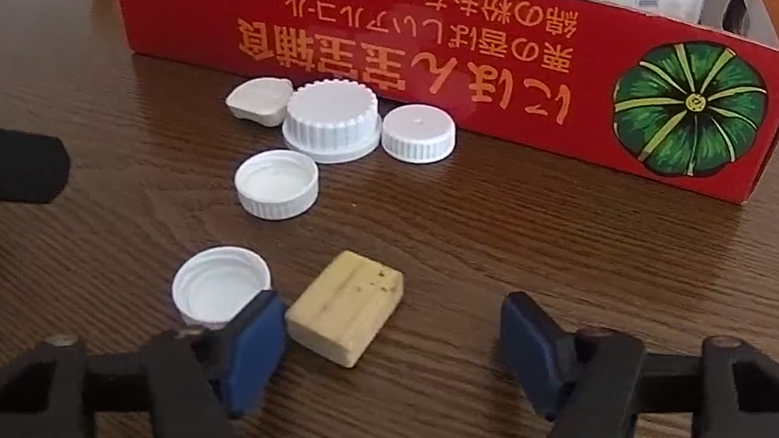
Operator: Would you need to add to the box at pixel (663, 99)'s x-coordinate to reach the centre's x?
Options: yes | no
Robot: no
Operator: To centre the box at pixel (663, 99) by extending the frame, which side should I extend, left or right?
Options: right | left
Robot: right
